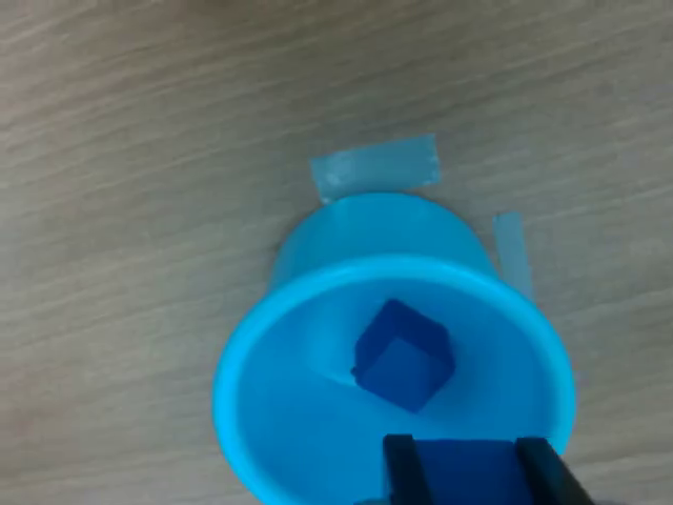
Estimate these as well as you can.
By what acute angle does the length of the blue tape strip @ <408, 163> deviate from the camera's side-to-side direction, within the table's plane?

approximately 11°

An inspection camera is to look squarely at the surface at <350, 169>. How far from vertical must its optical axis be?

approximately 1°

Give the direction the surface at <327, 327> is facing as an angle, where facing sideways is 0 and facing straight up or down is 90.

approximately 83°

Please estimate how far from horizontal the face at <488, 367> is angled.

approximately 85°

